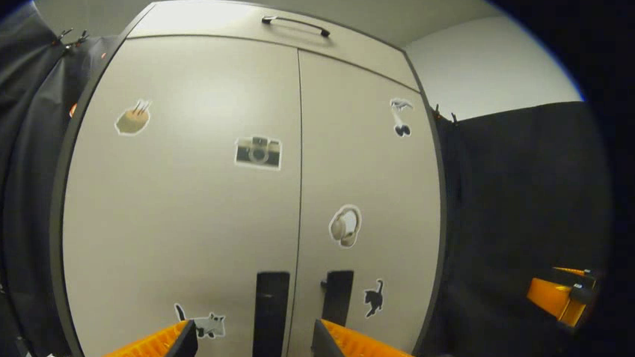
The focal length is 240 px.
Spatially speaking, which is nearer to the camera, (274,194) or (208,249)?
(208,249)

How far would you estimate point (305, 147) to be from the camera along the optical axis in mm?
254

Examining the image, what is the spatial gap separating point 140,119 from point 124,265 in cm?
16.4

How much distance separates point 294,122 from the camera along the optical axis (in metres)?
0.256

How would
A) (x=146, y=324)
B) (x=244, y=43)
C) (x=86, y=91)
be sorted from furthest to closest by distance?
(x=244, y=43)
(x=86, y=91)
(x=146, y=324)

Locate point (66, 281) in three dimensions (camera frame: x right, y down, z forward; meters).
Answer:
(-0.232, 0.102, 0.109)

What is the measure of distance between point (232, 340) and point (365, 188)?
0.235 metres

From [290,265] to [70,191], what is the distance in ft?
0.782

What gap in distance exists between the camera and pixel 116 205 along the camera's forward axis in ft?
0.515

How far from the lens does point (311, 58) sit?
30.3 centimetres

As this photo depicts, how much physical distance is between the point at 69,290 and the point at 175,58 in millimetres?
317

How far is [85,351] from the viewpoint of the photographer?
0.293ft

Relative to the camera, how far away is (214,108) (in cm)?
22.1

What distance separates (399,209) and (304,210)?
13.4 cm

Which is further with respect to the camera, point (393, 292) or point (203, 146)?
point (393, 292)

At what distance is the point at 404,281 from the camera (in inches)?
11.02

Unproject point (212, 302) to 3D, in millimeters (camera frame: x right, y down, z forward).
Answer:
(-91, 128, 174)

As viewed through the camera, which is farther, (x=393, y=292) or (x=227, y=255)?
(x=393, y=292)

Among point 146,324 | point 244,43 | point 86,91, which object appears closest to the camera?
point 146,324

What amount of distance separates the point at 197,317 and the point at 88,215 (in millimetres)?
155

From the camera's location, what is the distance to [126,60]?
18.9 centimetres

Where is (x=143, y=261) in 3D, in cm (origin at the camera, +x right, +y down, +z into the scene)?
(-15.0, 7.9, 15.6)

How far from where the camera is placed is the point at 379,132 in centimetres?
31.3
